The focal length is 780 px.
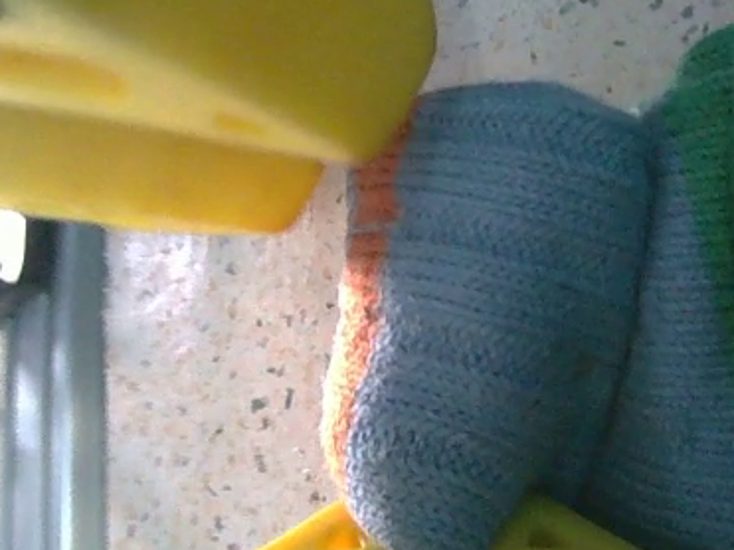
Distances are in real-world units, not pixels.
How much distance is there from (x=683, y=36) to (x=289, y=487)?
10.4 cm

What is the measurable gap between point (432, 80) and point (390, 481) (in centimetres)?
7.9

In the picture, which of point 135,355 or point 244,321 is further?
point 135,355

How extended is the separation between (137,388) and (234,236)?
52 mm

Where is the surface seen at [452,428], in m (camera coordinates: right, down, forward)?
(0.008, 0.015, 0.076)

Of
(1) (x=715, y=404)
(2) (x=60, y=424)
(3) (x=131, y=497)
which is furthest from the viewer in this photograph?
(2) (x=60, y=424)

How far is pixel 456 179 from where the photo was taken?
80 mm

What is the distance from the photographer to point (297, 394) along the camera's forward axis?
15.0cm

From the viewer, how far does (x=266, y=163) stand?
4.94 inches

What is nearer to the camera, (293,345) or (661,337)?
(661,337)

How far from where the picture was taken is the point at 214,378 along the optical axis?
17.3 cm

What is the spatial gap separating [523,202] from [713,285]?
0.069 ft

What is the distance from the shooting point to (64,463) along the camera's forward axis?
0.23 metres

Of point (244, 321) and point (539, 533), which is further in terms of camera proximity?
point (244, 321)

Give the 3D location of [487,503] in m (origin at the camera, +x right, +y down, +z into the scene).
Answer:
(0.012, 0.022, 0.076)

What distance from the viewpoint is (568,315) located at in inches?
3.04

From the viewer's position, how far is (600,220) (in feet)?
0.25

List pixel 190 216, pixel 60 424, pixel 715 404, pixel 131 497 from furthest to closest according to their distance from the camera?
pixel 60 424 → pixel 131 497 → pixel 190 216 → pixel 715 404

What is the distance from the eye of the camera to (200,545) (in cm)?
16.9

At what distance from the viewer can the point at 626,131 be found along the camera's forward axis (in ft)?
0.26

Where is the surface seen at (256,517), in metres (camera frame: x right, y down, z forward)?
(-0.021, 0.047, 0.156)

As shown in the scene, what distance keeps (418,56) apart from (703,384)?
0.04 metres
